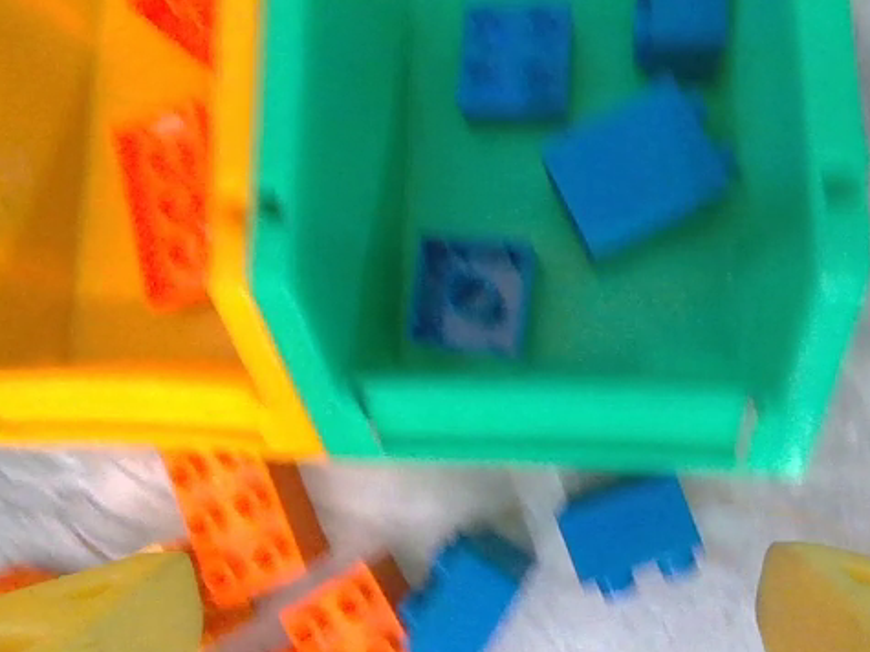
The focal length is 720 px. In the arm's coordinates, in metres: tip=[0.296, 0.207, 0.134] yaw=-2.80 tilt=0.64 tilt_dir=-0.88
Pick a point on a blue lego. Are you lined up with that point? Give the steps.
Blue lego: pixel (634, 522)
Going straight down, the gripper lands at: (566, 504)
Gap right in the image ≈ 0.017 m
Gap up in the image ≈ -0.004 m
Image right, in the arm's axes = (cos(yaw), sin(yaw)) = (cos(-2.80), sin(-2.80)) = (-0.942, -0.335)
Image up, in the arm's axes = (-sin(yaw), cos(yaw)) = (0.335, -0.942)
Move = gap right × image right + gap up × image up = 0.017 × (-0.942, -0.335) + (-0.004) × (0.335, -0.942) = (-0.017, -0.002) m
Goal = tip + move = (0.296, 0.207) + (-0.017, -0.002) = (0.279, 0.205) m
Distance to move = √((-0.017)² + (-0.002)²) = 0.017 m
Lined up (within 0.02 m)? 0.017 < 0.02, so yes
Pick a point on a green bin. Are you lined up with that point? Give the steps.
Green bin: pixel (691, 352)
Going straight down, the gripper lands at: (566, 504)
Gap right in the image ≈ 0.034 m
Gap up in the image ≈ 0.039 m
Image right, in the arm's axes = (cos(yaw), sin(yaw)) = (cos(-2.80), sin(-2.80)) = (-0.942, -0.335)
Image up, in the arm's axes = (-sin(yaw), cos(yaw)) = (0.335, -0.942)
Move = gap right × image right + gap up × image up = 0.034 × (-0.942, -0.335) + 0.039 × (0.335, -0.942) = (-0.019, -0.048) m
Goal = tip + move = (0.296, 0.207) + (-0.019, -0.048) = (0.277, 0.159) m
Distance to move = √((-0.019)² + (-0.048)²) = 0.052 m
Lined up (within 0.02 m)? 0.052 ≥ 0.02, so no
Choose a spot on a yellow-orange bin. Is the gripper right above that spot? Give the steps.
Yellow-orange bin: pixel (22, 330)
Going straight down, the gripper lands at: (566, 504)
Gap right in the image ≈ -0.171 m
Gap up in the image ≈ 0.053 m
Image right, in the arm's axes = (cos(yaw), sin(yaw)) = (cos(-2.80), sin(-2.80)) = (-0.942, -0.335)
Image up, in the arm's axes = (-sin(yaw), cos(yaw)) = (0.335, -0.942)
Move = gap right × image right + gap up × image up = -0.171 × (-0.942, -0.335) + 0.053 × (0.335, -0.942) = (0.179, 0.007) m
Goal = tip + move = (0.296, 0.207) + (0.179, 0.007) = (0.475, 0.214) m
Distance to move = √(0.179² + 0.007²) = 0.179 m
Lined up (within 0.02 m)? 0.179 ≥ 0.02, so no
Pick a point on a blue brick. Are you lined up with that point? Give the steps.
Blue brick: pixel (515, 55)
Going straight down, the gripper lands at: (566, 504)
Gap right in the image ≈ -0.009 m
Gap up in the image ≈ 0.124 m
Image right, in the arm's axes = (cos(yaw), sin(yaw)) = (cos(-2.80), sin(-2.80)) = (-0.942, -0.335)
Image up, in the arm's axes = (-sin(yaw), cos(yaw)) = (0.335, -0.942)
Move = gap right × image right + gap up × image up = -0.009 × (-0.942, -0.335) + 0.124 × (0.335, -0.942) = (0.050, -0.114) m
Goal = tip + move = (0.296, 0.207) + (0.050, -0.114) = (0.346, 0.093) m
Distance to move = √(0.050² + (-0.114)²) = 0.124 m
Lined up (within 0.02 m)? 0.124 ≥ 0.02, so no
